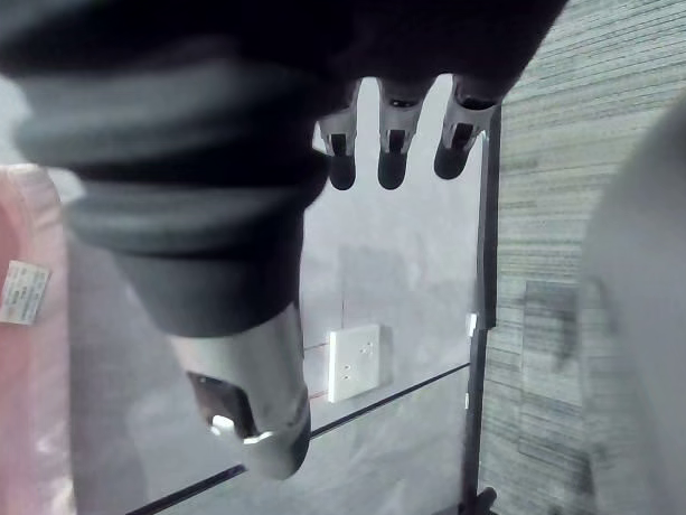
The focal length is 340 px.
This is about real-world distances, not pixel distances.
<question>Between the point at (292, 508) and the point at (95, 462), how far is it? Roughly is fine.</question>
<answer>around 0.23 metres</answer>
<question>Between the point at (122, 359) and the point at (495, 262), how far is it? Roughly is fine.</question>
<answer>around 0.66 metres</answer>
<question>Between the point at (113, 141) and the point at (542, 506), how far is it? Roughly is fine.</question>
<answer>around 0.84 metres</answer>
